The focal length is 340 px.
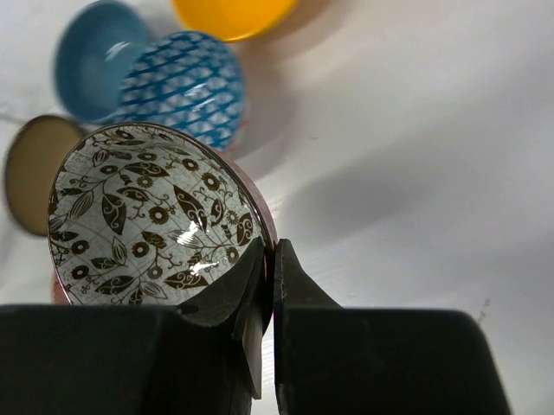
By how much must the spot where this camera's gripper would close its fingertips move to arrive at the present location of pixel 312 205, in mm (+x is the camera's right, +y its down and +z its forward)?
(28, -19, 131)

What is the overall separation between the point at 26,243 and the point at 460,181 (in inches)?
18.06

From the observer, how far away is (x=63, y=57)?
33.3 cm

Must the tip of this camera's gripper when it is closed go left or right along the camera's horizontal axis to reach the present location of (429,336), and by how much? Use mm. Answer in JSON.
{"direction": "right", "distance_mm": 19}

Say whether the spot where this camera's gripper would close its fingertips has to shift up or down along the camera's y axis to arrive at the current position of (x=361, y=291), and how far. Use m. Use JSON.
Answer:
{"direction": "down", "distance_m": 0.048}

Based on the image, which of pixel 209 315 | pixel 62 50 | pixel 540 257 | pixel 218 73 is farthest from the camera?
pixel 62 50

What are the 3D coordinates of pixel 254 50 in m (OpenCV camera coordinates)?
(-0.026, -0.140, 0.305)

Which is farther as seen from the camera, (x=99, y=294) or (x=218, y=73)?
(x=218, y=73)

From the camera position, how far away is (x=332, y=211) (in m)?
0.274

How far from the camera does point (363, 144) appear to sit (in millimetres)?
269

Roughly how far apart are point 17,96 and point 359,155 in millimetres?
421

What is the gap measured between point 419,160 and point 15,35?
1.629 ft

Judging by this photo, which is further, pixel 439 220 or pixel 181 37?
pixel 181 37

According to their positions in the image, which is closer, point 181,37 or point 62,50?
point 181,37

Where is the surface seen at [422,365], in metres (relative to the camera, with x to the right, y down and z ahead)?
(0.012, 0.014, 0.030)

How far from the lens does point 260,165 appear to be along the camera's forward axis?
11.72 inches

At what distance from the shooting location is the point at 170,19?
33.9 cm

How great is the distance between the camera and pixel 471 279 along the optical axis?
0.784 ft

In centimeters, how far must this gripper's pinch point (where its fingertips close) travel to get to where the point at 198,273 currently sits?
6.3

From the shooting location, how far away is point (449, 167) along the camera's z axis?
247 millimetres

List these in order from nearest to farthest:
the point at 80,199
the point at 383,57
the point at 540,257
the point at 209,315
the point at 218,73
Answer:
the point at 209,315 → the point at 80,199 → the point at 540,257 → the point at 383,57 → the point at 218,73

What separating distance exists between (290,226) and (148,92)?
170mm

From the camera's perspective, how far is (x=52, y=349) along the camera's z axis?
0.103 ft

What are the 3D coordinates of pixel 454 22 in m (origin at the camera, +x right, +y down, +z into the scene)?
(0.128, -0.137, 0.251)

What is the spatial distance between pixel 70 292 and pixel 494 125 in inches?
11.19

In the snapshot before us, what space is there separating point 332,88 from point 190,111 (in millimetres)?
129

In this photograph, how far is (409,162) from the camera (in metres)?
0.257
